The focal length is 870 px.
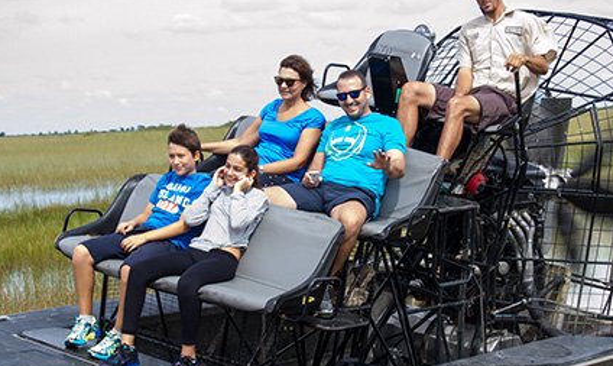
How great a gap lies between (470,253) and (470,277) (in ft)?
0.54

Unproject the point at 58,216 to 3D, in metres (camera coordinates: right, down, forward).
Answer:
(-4.09, 0.56, 14.62)

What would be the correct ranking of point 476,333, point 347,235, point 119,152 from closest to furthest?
point 347,235, point 476,333, point 119,152

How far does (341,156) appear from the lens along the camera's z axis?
228 inches

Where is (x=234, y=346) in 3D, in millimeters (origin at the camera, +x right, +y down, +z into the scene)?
(-556, 1273, 6767)

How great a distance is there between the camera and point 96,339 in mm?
5448

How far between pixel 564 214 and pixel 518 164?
1148 mm

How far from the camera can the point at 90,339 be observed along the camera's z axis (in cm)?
536

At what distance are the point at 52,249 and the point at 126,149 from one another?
56.4 ft

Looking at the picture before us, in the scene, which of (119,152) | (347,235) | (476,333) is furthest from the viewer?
(119,152)

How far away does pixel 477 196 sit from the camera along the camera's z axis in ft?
21.7

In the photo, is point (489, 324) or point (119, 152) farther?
point (119, 152)

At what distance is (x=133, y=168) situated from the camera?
2197cm

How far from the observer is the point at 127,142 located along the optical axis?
32.6 metres

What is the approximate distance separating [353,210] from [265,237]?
569 millimetres

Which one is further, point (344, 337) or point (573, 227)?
point (573, 227)

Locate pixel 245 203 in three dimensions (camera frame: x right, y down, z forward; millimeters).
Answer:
(-371, 124, 5301)

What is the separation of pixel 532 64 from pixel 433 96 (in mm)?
761

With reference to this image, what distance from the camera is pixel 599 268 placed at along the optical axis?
8.06m

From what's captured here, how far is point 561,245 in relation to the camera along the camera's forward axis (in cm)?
726

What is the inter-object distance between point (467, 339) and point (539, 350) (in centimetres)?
74

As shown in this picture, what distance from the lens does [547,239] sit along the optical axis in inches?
293

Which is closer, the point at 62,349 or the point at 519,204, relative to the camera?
the point at 62,349
